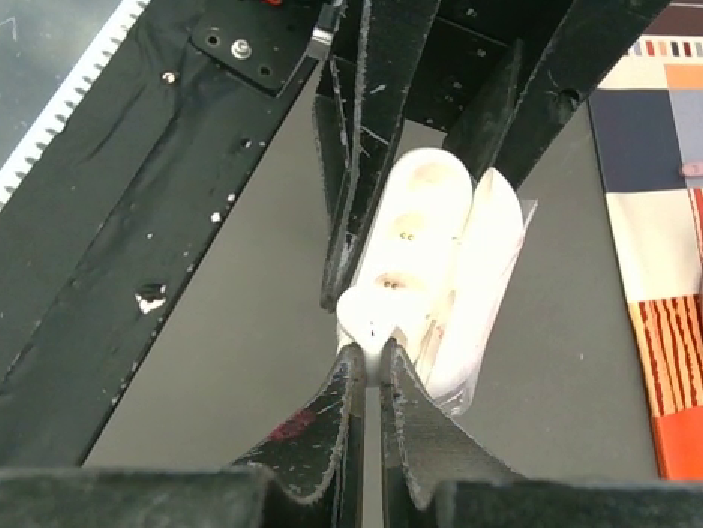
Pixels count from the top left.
**Question:** which one is more distant the spot at 300,174 or the spot at 284,465
Answer in JSON.
**Answer:** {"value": "spot at 300,174"}

**Question:** Which one is more in the foreground, the spot at 696,383 or the spot at 95,350? Answer in JSON.
**Answer:** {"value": "spot at 95,350"}

**Question:** I'd like the distance from the camera to the spot at 146,264. Report lengths in cm. Round it. Answer in JSON.
**Answer:** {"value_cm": 39}

